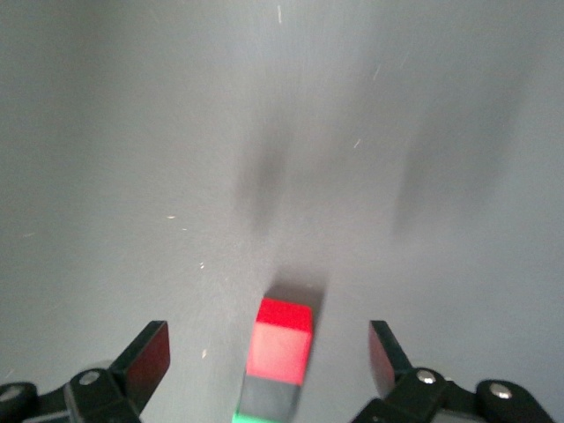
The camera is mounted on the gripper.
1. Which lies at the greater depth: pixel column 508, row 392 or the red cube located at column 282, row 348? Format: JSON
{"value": "red cube located at column 282, row 348"}
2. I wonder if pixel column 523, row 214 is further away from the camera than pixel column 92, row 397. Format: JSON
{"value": true}
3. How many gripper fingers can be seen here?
Two
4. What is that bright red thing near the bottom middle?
A red block
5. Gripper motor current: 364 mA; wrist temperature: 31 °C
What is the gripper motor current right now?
364 mA
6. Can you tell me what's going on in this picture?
Two black gripper fingers reach in from the lower corners over a plain grey surface. Between them is a red block, with a dark grey section and a sliver of green next to it at the bottom edge. The surface has soft shadows and a few small pale flecks or scratches.
